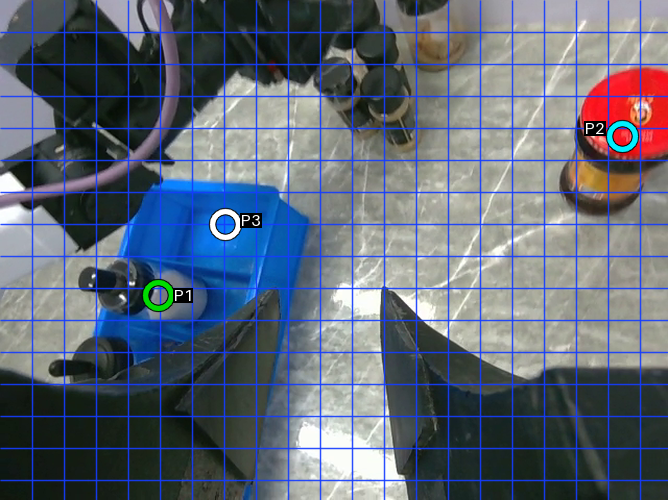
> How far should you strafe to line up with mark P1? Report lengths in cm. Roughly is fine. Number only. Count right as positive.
-19
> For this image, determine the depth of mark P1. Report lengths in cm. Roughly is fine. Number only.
44
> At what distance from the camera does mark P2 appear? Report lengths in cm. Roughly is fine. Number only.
27
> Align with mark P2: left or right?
right
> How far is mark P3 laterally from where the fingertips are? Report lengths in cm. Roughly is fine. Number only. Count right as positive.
-15
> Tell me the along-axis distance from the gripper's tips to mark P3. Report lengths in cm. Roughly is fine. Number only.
28
